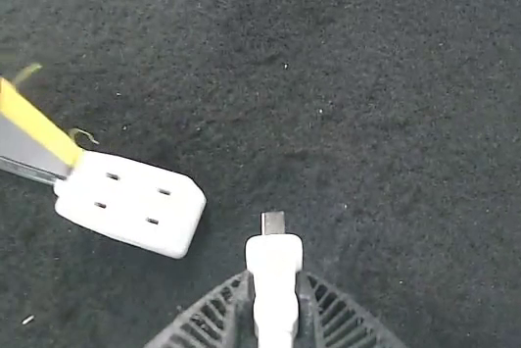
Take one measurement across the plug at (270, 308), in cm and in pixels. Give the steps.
True size: about 1.2 cm
Endpoints: (253, 308), (299, 308)
Size in the image = 299 - 253 = 46 px
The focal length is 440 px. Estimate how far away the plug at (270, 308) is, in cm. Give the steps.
Distance from the camera = focal length * true size / size in the image = 440 * 1.2 / 46 = 11.5 cm
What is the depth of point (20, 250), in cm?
18.5
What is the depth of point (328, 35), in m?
0.211
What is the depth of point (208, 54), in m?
0.209
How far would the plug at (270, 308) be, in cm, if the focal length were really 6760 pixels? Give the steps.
Distance from the camera = focal length * true size / size in the image = 6760 * 1.2 / 46 = 176.3 cm
